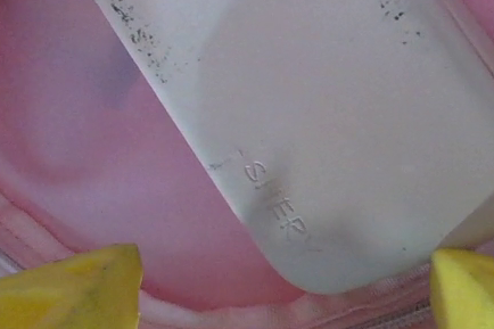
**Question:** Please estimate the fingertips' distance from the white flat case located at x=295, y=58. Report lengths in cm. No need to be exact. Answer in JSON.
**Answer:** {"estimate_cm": 4}

